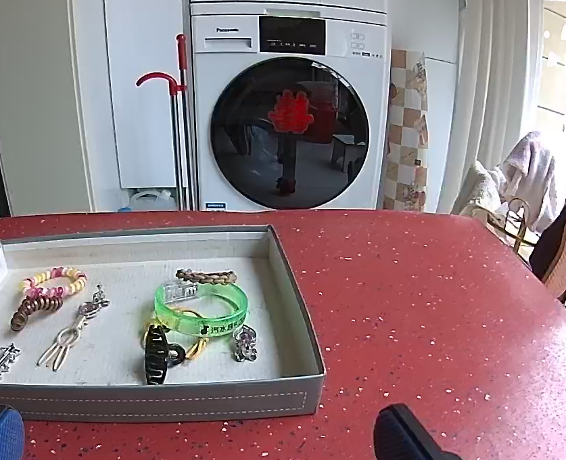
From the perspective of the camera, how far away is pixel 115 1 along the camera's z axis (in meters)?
1.07

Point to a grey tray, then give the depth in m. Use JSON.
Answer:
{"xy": [113, 403], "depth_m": 0.217}

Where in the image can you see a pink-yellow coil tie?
(51, 280)

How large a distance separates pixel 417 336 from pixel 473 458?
4.92 inches

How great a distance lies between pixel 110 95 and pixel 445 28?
120.0 centimetres

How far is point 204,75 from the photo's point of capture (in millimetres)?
1175

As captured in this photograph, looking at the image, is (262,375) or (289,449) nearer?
(289,449)

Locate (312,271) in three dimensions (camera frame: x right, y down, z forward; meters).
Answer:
(0.030, 0.041, 0.416)

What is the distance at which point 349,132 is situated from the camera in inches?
51.17

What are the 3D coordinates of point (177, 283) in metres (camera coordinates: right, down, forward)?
(-0.087, 0.044, 0.336)

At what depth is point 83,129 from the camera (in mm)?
944

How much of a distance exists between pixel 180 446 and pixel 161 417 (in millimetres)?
23

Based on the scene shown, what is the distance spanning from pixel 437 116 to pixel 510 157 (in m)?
0.69

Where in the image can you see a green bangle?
[201, 309]

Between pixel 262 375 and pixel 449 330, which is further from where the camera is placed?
pixel 449 330

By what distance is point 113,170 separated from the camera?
125.3 centimetres

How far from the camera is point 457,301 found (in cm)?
38.7

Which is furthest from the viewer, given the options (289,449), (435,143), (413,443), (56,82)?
(435,143)

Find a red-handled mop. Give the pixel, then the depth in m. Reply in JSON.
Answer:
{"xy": [178, 132], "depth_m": 1.063}

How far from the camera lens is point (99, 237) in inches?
15.35

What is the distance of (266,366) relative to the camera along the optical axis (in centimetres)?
28.5
